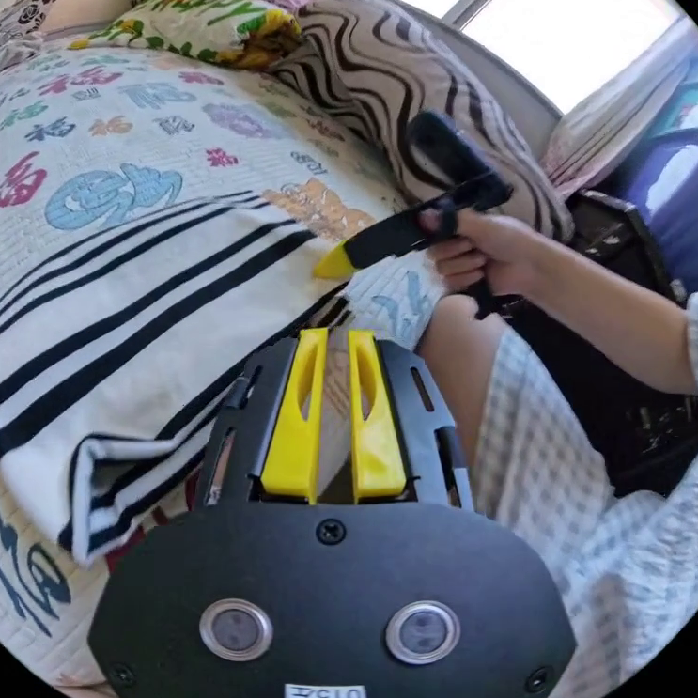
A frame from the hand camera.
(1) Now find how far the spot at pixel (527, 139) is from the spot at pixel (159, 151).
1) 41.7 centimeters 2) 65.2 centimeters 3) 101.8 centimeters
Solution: 3)
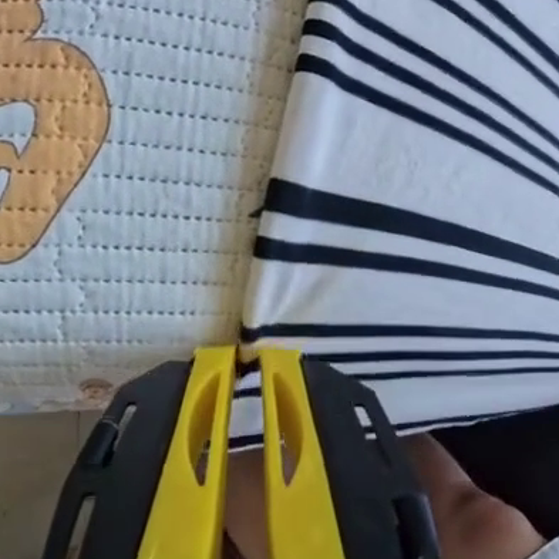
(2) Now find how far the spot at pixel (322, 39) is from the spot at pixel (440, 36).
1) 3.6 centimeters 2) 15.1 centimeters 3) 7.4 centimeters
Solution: 3)
